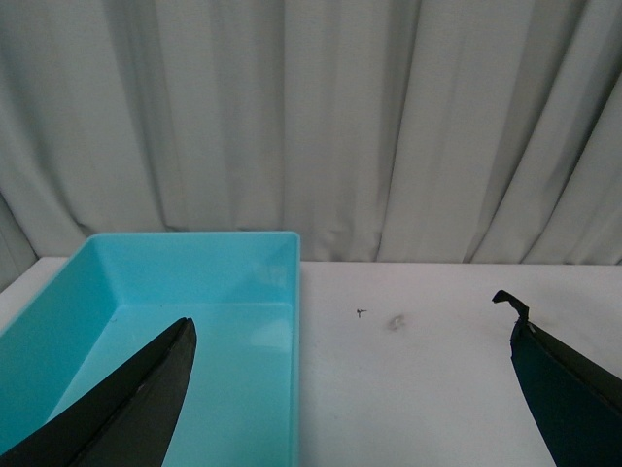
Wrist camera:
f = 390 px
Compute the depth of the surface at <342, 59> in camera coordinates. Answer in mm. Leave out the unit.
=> 410
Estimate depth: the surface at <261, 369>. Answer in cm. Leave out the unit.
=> 40.6
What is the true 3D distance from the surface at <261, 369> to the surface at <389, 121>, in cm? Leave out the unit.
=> 31.5
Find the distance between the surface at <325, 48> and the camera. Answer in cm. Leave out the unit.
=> 40.2
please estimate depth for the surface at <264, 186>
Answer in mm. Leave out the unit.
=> 505
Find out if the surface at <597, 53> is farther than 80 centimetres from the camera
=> no
